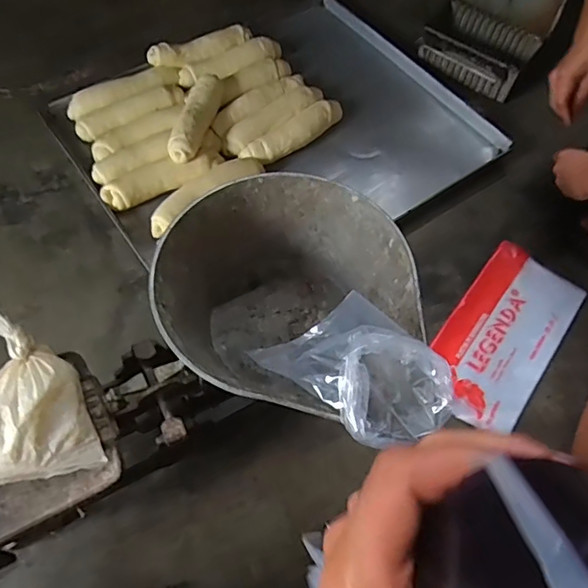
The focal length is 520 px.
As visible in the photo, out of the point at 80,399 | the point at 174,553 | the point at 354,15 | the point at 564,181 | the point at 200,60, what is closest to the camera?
the point at 80,399

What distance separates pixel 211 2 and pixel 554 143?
77.5 cm

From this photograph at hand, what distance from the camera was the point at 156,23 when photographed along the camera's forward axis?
44.02 inches

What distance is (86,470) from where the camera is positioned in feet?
1.744

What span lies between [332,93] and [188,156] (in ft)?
1.116

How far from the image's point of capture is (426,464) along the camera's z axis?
0.527 feet

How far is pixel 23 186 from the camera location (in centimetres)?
88.8

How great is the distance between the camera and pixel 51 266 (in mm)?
808

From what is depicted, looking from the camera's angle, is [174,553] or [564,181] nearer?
[174,553]

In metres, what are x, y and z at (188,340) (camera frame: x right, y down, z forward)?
(-0.099, 0.044, 0.495)

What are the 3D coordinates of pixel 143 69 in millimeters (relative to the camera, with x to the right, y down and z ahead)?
(-285, -425, 993)

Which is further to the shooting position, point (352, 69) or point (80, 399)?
point (352, 69)

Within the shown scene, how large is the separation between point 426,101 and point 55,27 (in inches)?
31.18

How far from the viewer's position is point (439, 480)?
15.9 centimetres

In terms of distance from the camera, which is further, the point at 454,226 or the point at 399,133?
the point at 399,133

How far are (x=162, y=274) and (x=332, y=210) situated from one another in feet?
0.642

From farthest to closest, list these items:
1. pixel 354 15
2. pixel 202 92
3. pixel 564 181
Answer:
pixel 354 15 > pixel 202 92 > pixel 564 181

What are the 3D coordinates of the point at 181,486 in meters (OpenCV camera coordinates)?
(-0.146, 0.248, 0.676)

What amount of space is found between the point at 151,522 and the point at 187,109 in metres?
0.641

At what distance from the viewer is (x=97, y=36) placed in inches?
43.05

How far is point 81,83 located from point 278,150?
1.421 ft

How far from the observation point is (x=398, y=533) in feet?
0.523

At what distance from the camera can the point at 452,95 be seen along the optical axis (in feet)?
3.334
